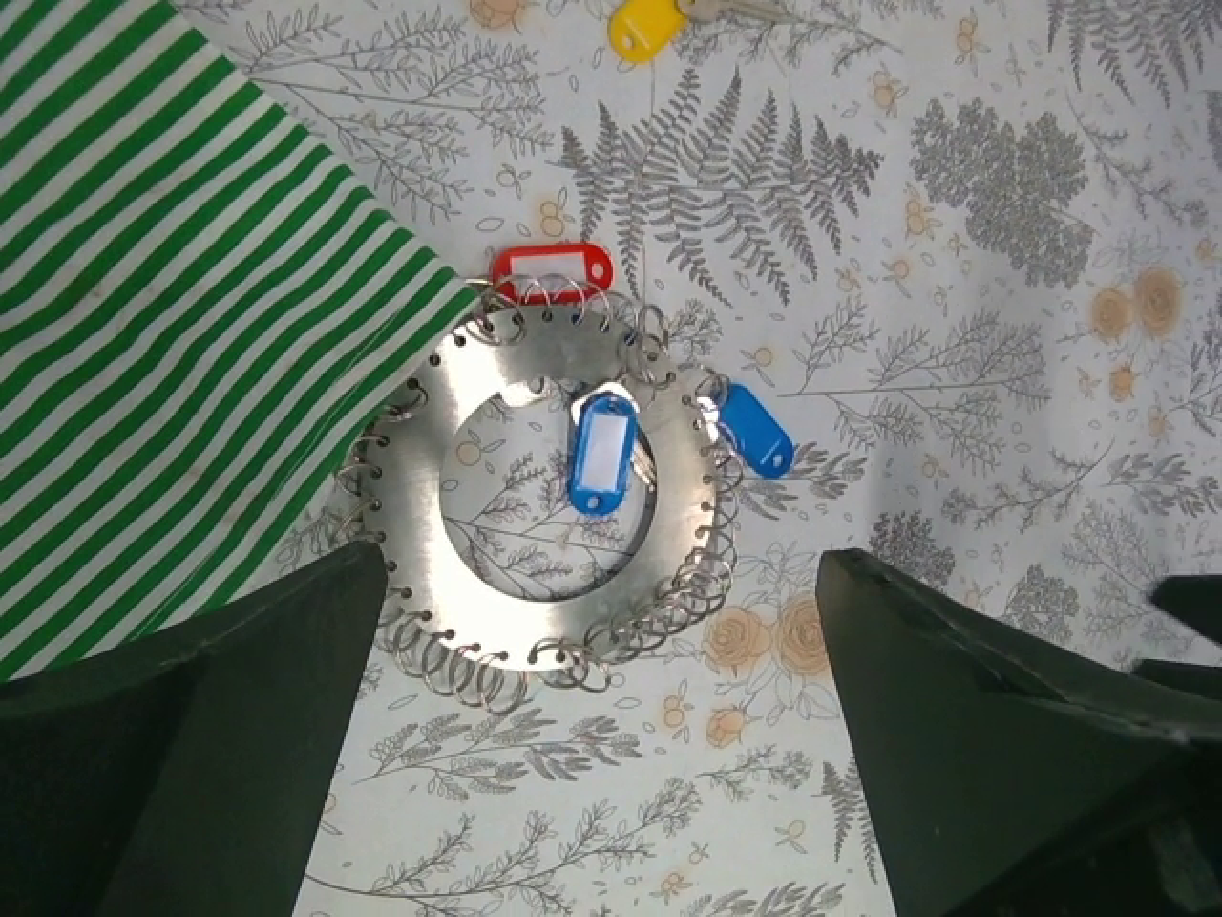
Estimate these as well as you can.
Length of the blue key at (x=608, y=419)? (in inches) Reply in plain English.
close to 1.9 inches
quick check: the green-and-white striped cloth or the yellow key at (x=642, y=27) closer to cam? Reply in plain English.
It looks like the green-and-white striped cloth is nearer.
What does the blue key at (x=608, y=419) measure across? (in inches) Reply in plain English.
Around 0.9 inches across.
